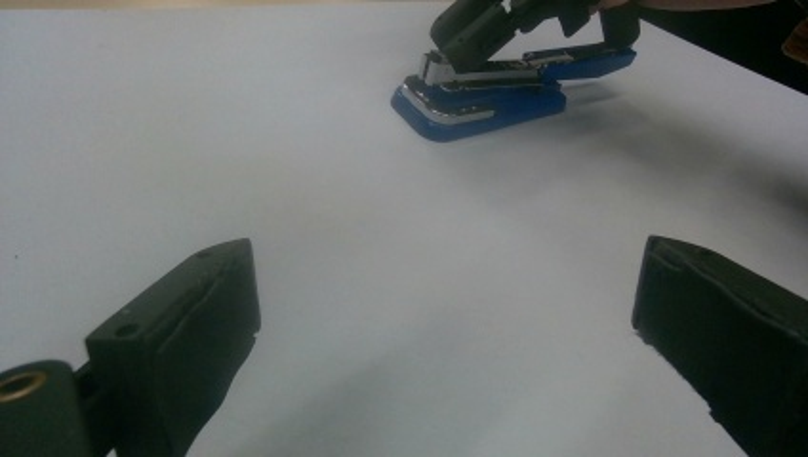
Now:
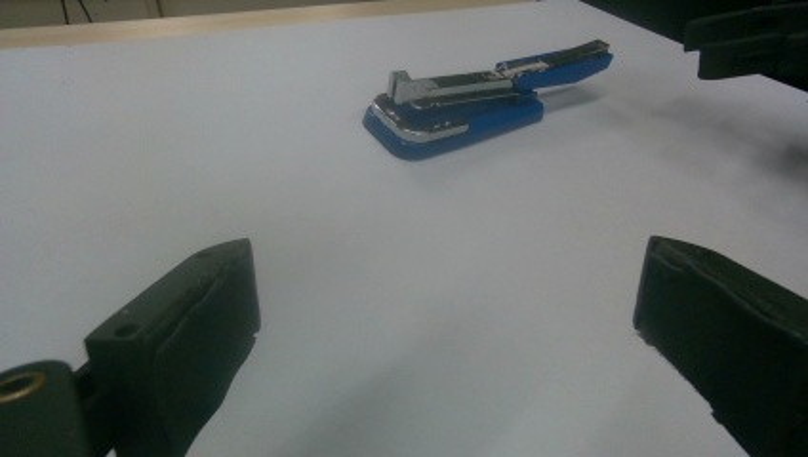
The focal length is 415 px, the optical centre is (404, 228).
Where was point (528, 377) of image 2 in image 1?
[545, 348]
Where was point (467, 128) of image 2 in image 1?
[493, 114]
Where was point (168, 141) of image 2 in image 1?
[205, 108]
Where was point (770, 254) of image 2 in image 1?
[779, 253]
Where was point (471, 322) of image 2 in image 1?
[492, 294]
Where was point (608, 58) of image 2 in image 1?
[631, 55]
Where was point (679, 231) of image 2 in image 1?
[692, 225]
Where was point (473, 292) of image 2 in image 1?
[495, 267]
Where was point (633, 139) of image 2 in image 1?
[651, 137]
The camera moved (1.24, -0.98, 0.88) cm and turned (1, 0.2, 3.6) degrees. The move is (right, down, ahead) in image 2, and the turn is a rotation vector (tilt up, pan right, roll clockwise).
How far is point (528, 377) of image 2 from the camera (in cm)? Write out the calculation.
In image 1: (545, 348)
Lens distortion: small
Corrected for the turn = (545, 348) rotated by (-1, -0.2, -3.6) degrees = (552, 347)
Parallax in y = 347 - 377 = -30 px
Pixels from centre = 347 - 228 = 119 px
Depth = (focal length · move down - pixels from centre · move ahead) / parallax = (415 · (-0.98) - 119 · 0.88) / (-30) = (-406.7 - 104.72) / (-30) = -511.42 / (-30) = 17.0 cm
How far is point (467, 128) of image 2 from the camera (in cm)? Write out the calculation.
In image 1: (493, 114)
Lens distortion: small
Corrected for the turn = (493, 114) rotated by (-1, -0.2, -3.6) degrees = (484, 117)
Parallax in x = 484 - 467 = 17 px
Pixels from centre = 484 - 404 = 80 px
Depth = (focal length · move right - pixels from centre · move ahead) / parallax = (415 · 1.24 - 80 · 0.88) / 17 = (514.6 - 70.4) / 17 = 444.2 / 17 = 26.1 cm
